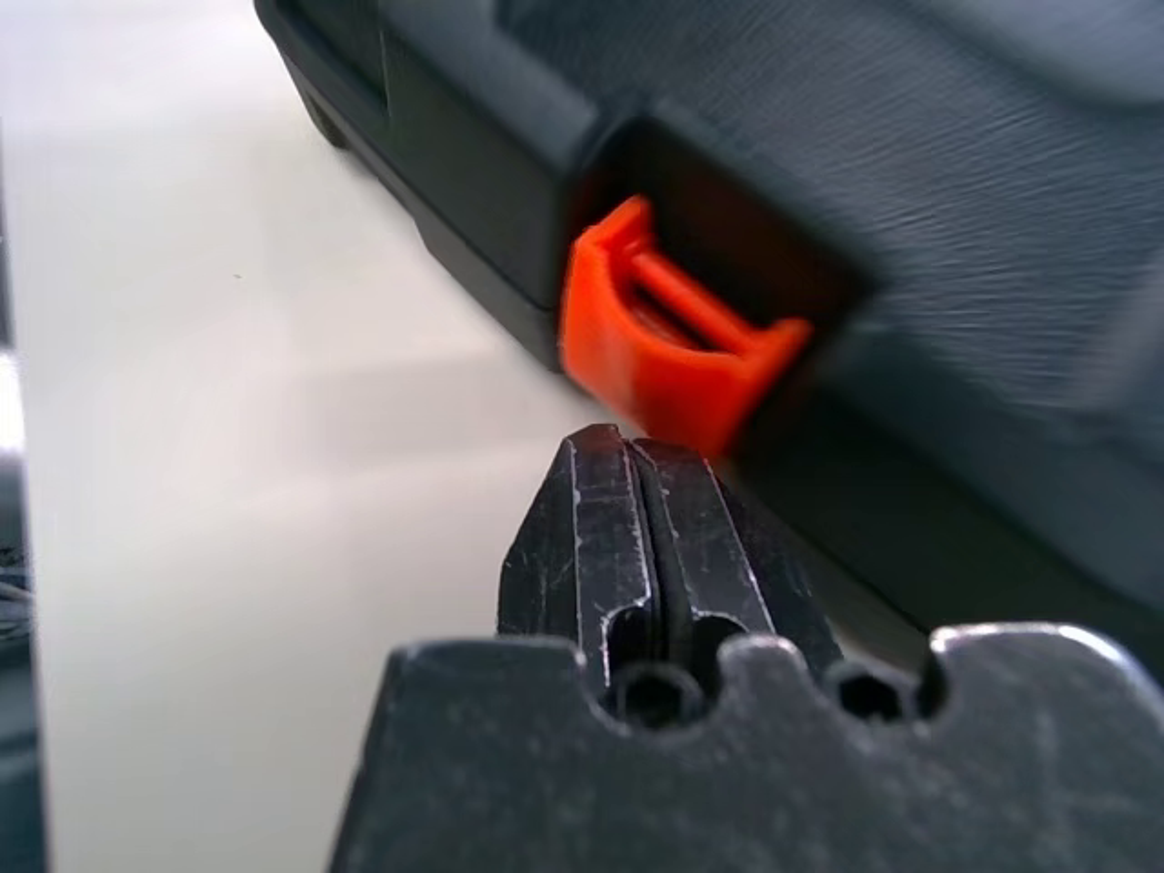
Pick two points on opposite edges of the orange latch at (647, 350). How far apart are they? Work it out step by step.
Real size ≈ 2.0 cm
Edges: (606, 404), (698, 284)
Apparent size = √((698 - 606)² + (404 - 284)²) = 151 px
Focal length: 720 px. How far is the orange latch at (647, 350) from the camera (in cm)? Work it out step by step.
Depth = focal length · real size / apparent size = 720 · 2.0 / 151 = 9.5 cm
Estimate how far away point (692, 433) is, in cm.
9.0
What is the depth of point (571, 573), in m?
0.065
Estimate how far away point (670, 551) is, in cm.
6.8
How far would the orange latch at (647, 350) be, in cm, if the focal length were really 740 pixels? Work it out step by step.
Depth = focal length · real size / apparent size = 740 · 2.0 / 151 = 9.8 cm
